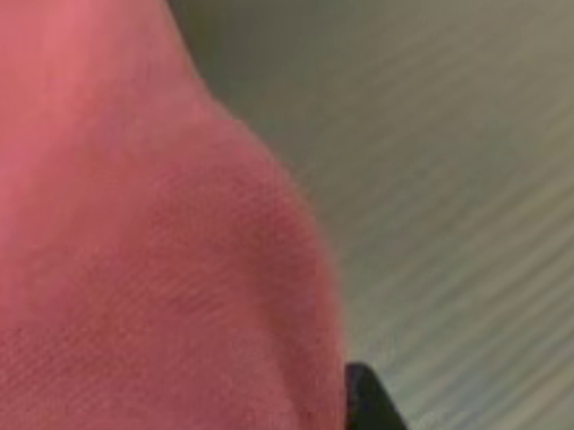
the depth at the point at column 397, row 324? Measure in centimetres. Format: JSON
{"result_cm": 20.2}
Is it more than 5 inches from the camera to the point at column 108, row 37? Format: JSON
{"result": true}
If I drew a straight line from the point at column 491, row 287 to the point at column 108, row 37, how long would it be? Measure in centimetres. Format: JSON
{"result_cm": 10.7}
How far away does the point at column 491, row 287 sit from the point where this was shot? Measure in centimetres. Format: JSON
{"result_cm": 20.6}
